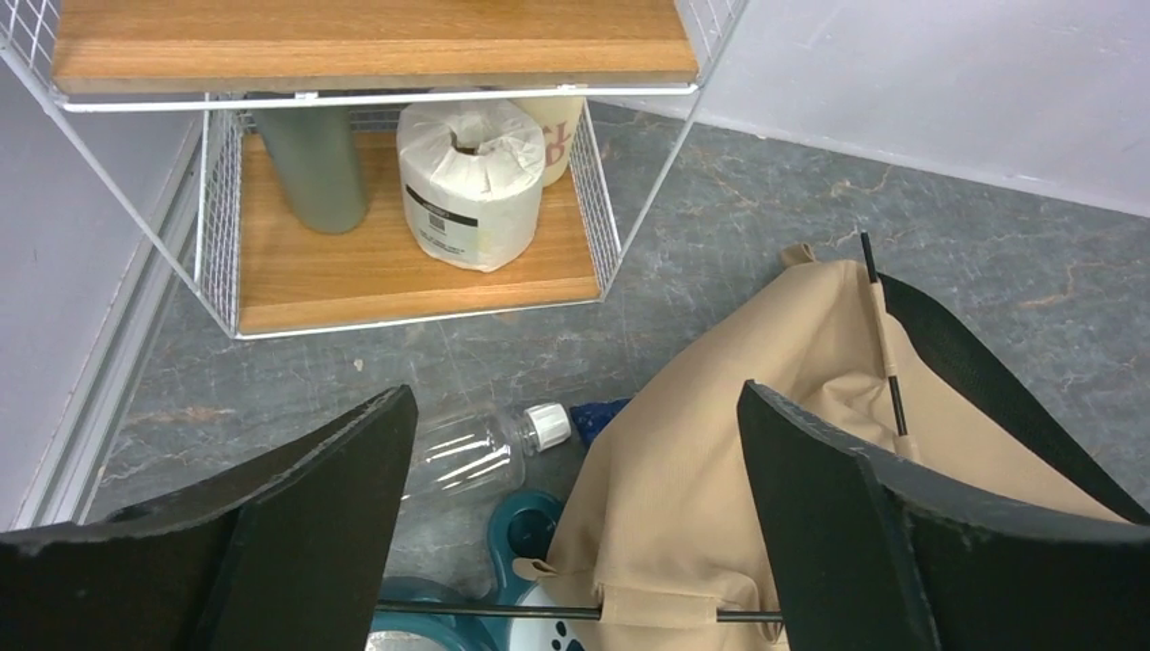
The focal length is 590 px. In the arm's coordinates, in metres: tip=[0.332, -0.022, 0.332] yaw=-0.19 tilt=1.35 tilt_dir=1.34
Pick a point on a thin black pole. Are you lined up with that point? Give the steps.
Thin black pole: pixel (593, 616)
Where the gripper would land, going straight down: (500, 540)
Gap right in the image ≈ 0.047 m
Gap up in the image ≈ -0.048 m
Image right, in the arm's axes = (cos(yaw), sin(yaw)) = (cos(-0.19), sin(-0.19)) = (0.982, -0.189)
Image up, in the arm's axes = (-sin(yaw), cos(yaw)) = (0.189, 0.982)
Move = gap right × image right + gap up × image up = 0.047 × (0.982, -0.189) + (-0.048) × (0.189, 0.982) = (0.037, -0.056) m
New position = tip + move = (0.332, -0.022) + (0.037, -0.056) = (0.369, -0.078) m
Distance to move = √(0.037² + (-0.056)²) = 0.067 m
Lined up (within 0.02 m)? 0.067 ≥ 0.02, so no
